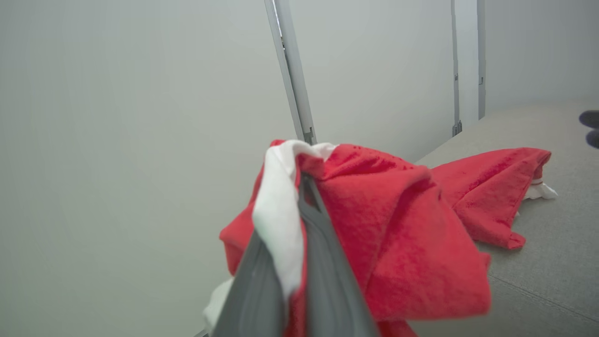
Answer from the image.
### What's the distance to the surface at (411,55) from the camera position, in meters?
1.018 m

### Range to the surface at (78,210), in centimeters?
44.3 cm

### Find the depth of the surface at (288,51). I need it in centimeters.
68.1 cm

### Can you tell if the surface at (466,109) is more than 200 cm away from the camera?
no

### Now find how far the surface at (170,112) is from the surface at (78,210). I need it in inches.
10.7 in

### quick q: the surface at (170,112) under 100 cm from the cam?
yes

